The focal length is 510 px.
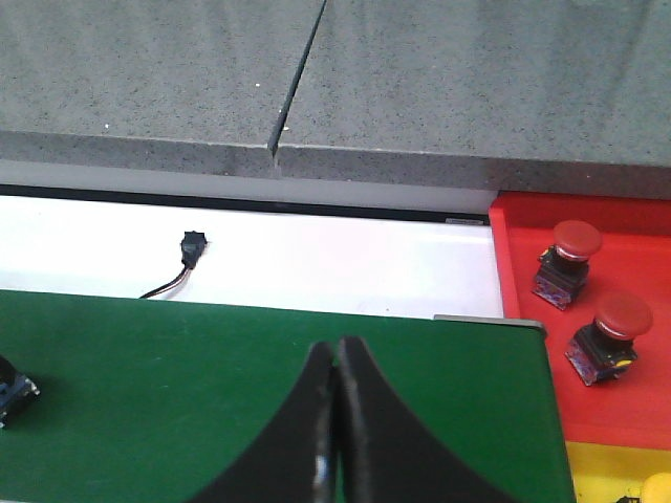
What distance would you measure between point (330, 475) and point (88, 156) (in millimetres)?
537

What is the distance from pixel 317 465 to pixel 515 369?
0.305 meters

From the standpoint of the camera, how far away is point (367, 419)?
0.263ft

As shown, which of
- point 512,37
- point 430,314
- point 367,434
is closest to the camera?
point 367,434

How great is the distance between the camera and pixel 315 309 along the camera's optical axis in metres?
0.471

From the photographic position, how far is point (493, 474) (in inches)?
11.79

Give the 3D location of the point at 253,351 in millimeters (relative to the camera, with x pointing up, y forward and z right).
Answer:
(-78, 362, -61)

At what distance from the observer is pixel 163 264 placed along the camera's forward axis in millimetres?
515

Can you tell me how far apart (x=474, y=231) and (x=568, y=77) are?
0.660 feet

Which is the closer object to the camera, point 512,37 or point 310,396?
point 310,396

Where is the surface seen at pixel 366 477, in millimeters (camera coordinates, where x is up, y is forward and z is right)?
(-30, 66, 3)

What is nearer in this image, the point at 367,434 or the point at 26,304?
the point at 367,434

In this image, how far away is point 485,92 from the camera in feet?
1.781

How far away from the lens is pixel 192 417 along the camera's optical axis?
0.332 m

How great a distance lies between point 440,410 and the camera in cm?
32.7

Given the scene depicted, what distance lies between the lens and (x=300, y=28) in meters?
0.668

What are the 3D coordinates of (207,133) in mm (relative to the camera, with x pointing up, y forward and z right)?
(105, 504, -129)

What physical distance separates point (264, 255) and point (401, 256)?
13.7 cm

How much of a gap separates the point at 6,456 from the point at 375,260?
1.074ft

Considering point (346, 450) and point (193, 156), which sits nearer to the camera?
point (346, 450)

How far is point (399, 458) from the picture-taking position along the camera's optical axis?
0.069 m

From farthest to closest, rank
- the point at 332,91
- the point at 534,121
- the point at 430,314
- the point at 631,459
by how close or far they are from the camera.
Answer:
the point at 332,91, the point at 534,121, the point at 430,314, the point at 631,459

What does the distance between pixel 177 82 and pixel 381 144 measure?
255 millimetres
